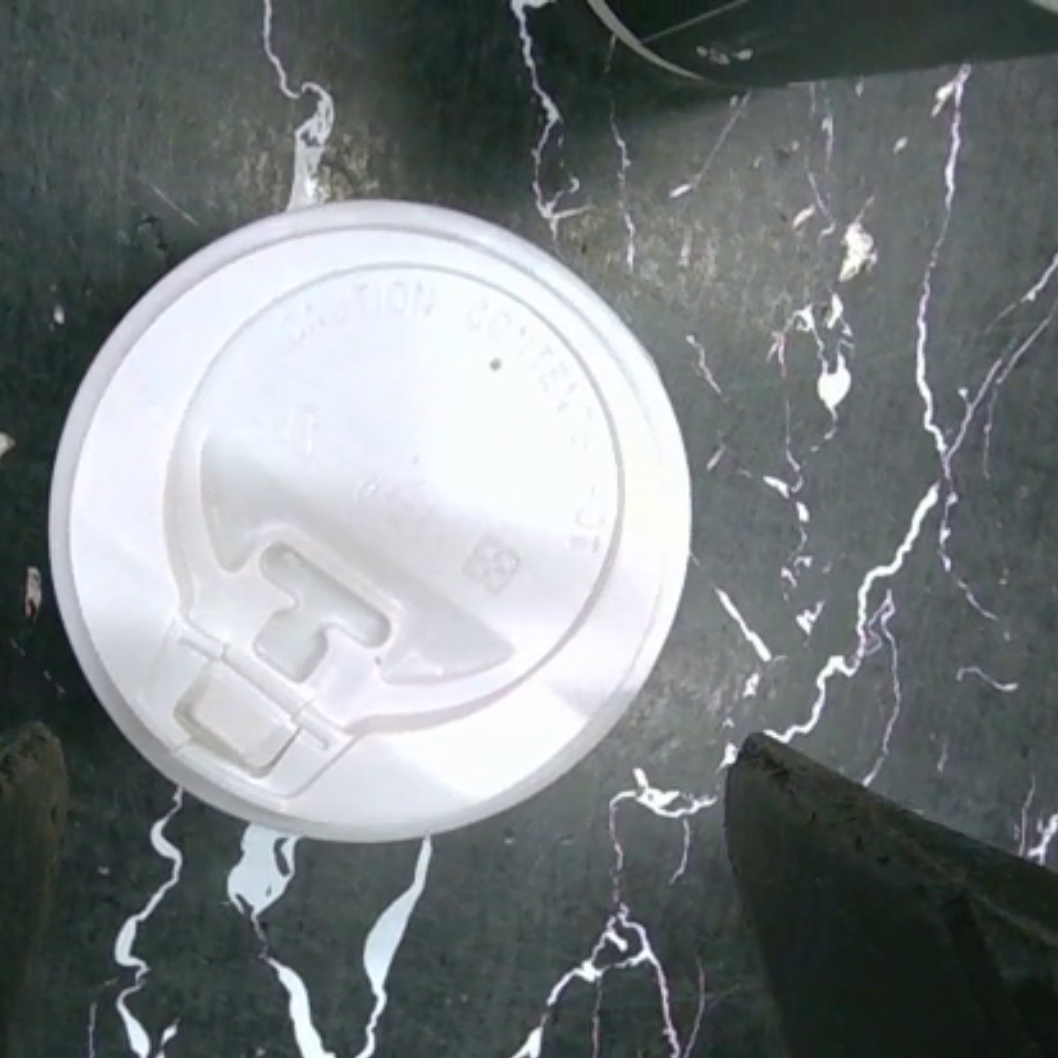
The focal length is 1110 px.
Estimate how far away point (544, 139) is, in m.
0.172
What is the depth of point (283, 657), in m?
0.148
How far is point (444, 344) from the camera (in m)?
0.146
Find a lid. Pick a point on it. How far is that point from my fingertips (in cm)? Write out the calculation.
Where the fingertips would meet: pixel (392, 757), depth ~ 14.9 cm
Lid: pixel (372, 511), depth ~ 14.7 cm
Forward = object depth - fingertip depth = 14.7 - 14.9 = -0.2 cm
Right of the fingertips ~ -0.3 cm
Down from the fingertips ~ -3.3 cm
Distance = sqrt(forward**2 + right**2 + down**2) = sqrt((-0.2)**2 + (-0.3)**2 + (-3.3)**2) = 3.3 cm
